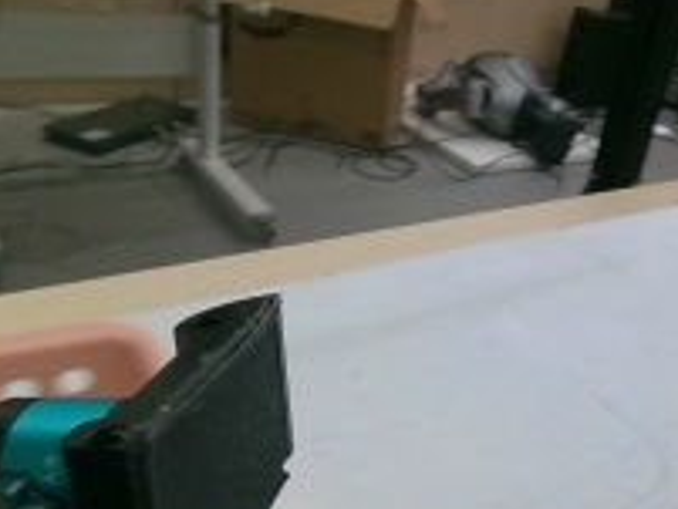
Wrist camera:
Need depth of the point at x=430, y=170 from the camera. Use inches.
93.7 inches

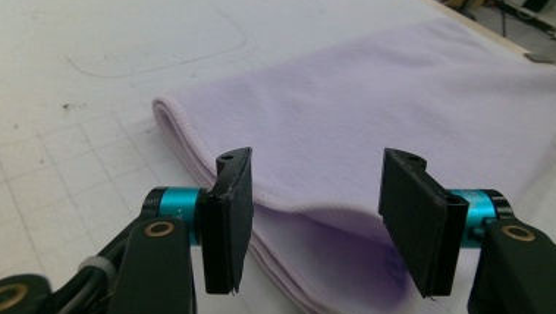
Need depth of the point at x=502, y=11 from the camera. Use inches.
101.1 inches

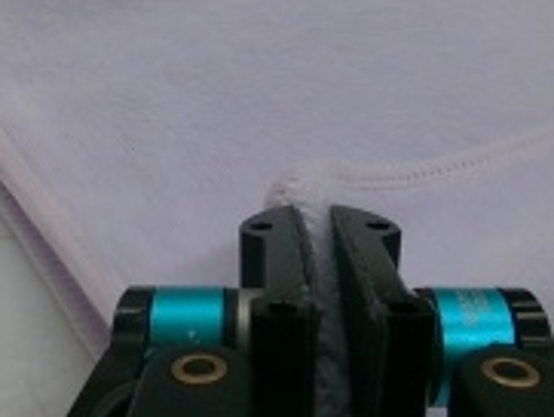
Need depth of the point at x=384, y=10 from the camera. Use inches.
9.0 inches

